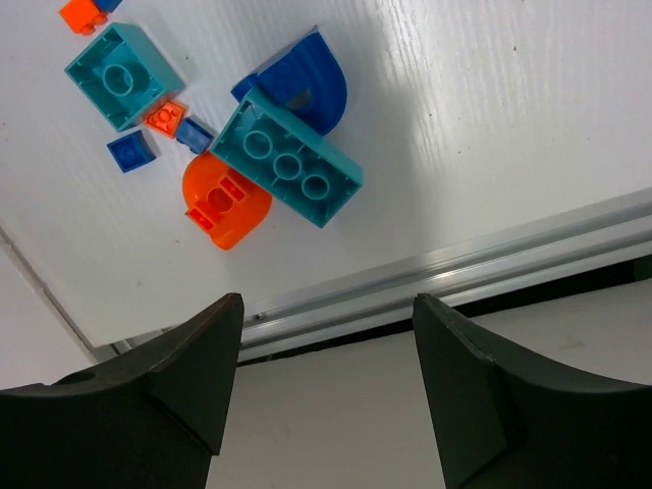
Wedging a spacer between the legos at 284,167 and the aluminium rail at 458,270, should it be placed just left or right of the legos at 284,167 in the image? right
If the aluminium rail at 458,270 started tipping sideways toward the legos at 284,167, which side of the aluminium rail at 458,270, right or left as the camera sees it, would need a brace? left
